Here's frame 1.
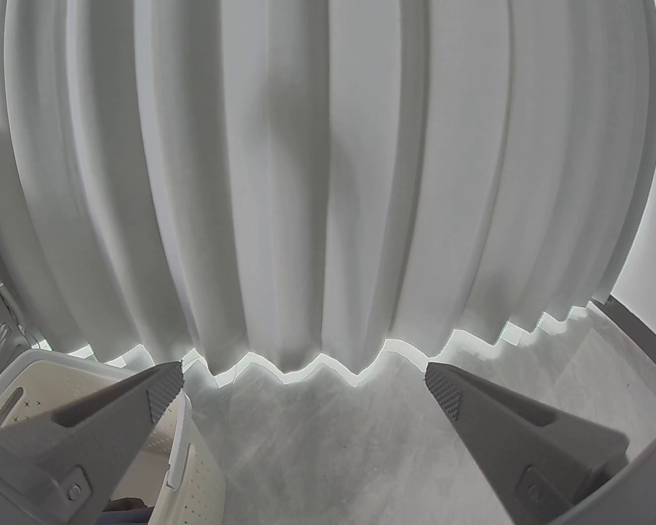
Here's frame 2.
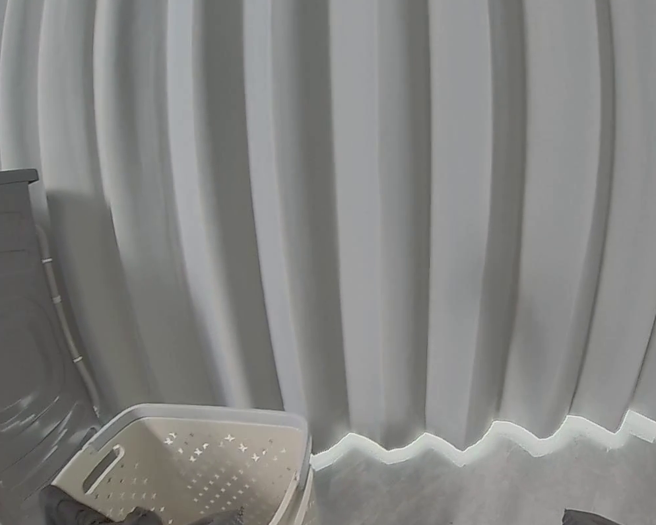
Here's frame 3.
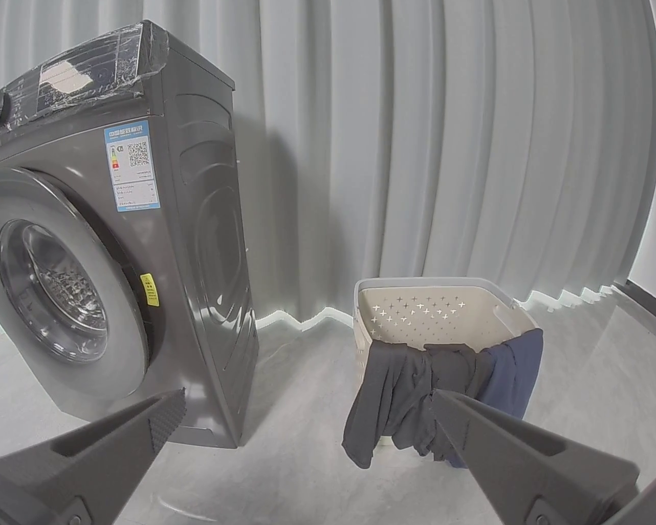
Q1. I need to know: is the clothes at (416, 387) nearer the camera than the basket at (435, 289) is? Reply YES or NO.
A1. YES

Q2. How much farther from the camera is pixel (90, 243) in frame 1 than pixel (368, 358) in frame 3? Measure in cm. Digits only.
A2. 10.0

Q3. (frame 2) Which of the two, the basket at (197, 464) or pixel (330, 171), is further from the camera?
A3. pixel (330, 171)

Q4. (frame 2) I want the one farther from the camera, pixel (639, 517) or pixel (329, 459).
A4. pixel (329, 459)

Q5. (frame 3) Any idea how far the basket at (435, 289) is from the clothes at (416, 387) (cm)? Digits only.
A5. 31.0

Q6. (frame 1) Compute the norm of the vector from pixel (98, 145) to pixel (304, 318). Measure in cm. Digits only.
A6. 61.9

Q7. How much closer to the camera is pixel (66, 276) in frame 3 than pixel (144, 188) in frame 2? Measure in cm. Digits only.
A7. 42.3

